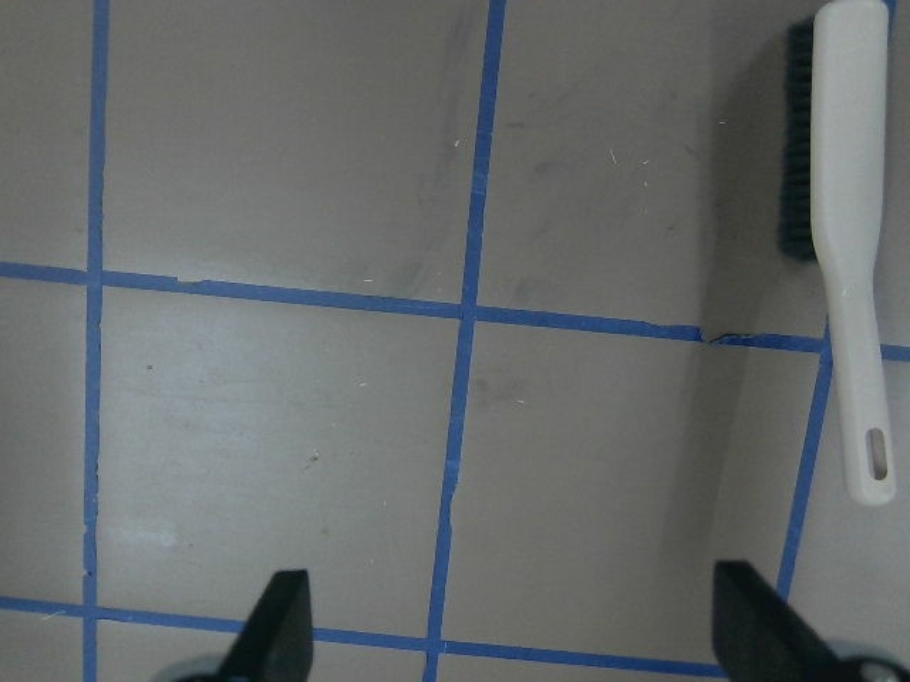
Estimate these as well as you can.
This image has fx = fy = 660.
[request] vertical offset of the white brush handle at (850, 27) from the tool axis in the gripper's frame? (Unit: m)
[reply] up: 0.21
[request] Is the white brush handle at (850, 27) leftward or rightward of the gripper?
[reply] right
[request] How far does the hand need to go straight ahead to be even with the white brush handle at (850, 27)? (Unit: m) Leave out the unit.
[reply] 0.21
